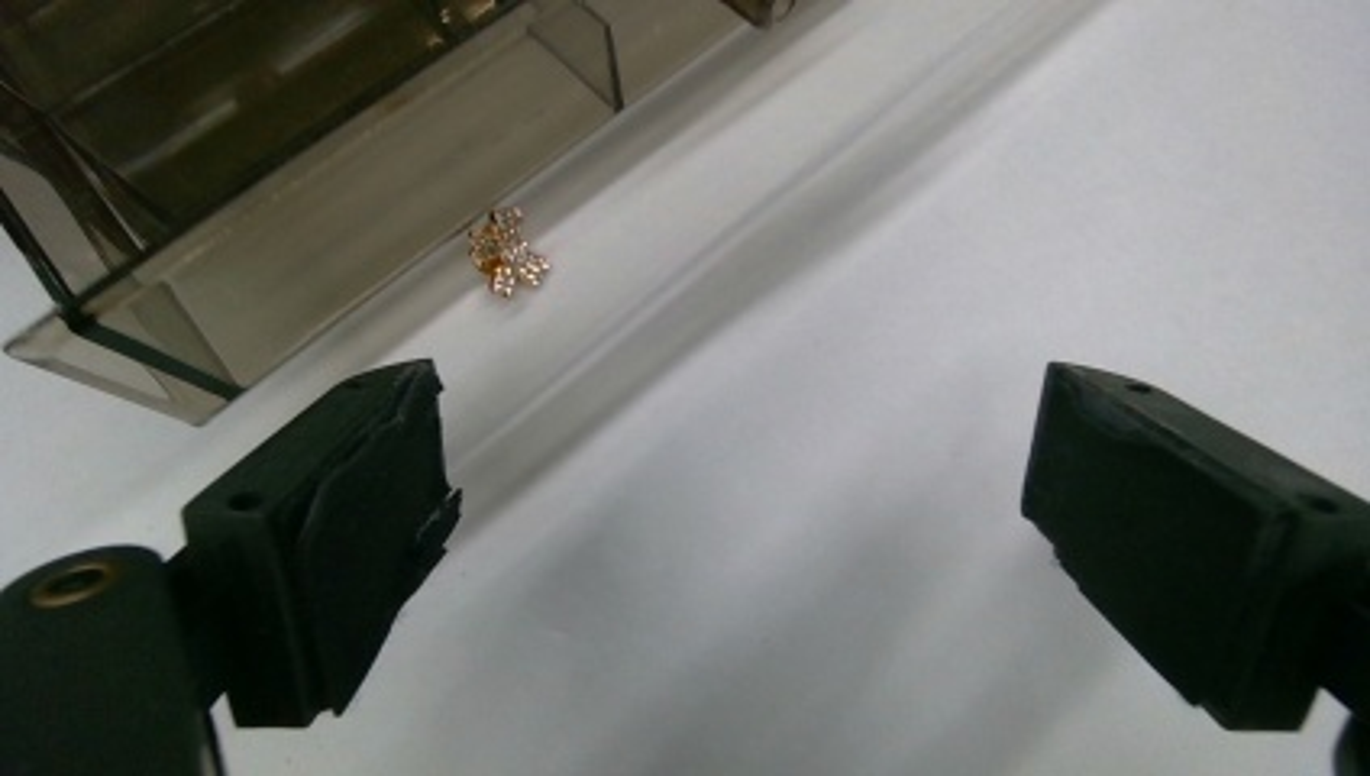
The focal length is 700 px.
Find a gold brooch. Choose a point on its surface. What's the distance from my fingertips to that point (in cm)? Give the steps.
Where the fingertips would meet: at (747, 400), depth ~ 11.2 cm
Gold brooch: at (505, 257), depth ~ 15.2 cm
Ahead = object depth - fingertip depth = 15.2 - 11.2 = 4.0 cm
Right of the fingertips ~ -4.9 cm
Down from the fingertips ~ -3.0 cm
Distance = sqrt(ahead**2 + right**2 + down**2) = sqrt(4.0**2 + (-4.9)**2 + (-3.0)**2) = 7.0 cm
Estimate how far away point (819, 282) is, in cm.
14.6
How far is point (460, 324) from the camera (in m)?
0.148
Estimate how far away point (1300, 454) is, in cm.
12.9
